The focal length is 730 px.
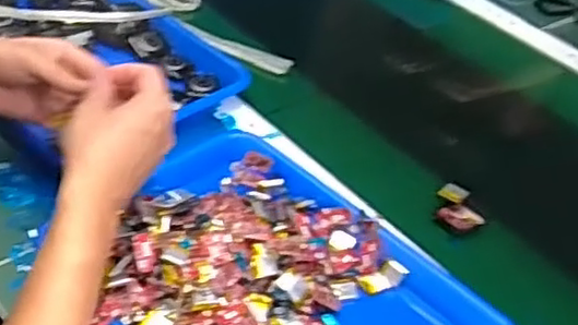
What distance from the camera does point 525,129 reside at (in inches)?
46.35

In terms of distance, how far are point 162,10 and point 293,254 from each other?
386 mm

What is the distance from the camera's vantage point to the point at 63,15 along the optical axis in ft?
2.61

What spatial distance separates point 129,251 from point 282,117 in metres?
0.34

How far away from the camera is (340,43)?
1586mm

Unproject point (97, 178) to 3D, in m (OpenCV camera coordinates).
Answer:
(-0.131, 0.010, 0.489)

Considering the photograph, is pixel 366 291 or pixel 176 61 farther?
pixel 176 61

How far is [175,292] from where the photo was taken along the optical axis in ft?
1.73

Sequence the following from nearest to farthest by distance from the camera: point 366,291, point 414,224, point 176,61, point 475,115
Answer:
point 366,291 → point 414,224 → point 176,61 → point 475,115

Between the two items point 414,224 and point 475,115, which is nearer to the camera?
point 414,224

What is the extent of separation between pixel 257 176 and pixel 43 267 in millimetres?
257

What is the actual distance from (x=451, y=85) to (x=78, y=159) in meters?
0.91

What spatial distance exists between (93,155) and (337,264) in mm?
230

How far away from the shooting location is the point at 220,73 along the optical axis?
779 mm

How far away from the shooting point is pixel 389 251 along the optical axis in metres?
0.62

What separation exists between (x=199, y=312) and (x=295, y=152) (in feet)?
0.81

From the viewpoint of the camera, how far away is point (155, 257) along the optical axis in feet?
1.77

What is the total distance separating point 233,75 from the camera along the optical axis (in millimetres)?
773

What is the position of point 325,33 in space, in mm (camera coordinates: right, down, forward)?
(72, -277, 1648)

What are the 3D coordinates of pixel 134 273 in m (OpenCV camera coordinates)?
(-0.117, 0.084, 0.541)

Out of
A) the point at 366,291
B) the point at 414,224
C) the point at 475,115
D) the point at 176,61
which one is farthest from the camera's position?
the point at 475,115

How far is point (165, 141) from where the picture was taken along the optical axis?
54.6cm
